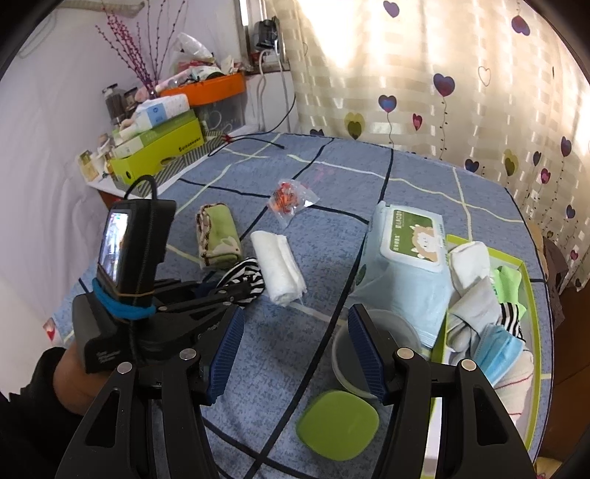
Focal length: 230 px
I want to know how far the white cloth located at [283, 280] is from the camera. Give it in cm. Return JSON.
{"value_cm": 23.4}

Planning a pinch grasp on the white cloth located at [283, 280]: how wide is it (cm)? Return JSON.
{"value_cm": 4.0}

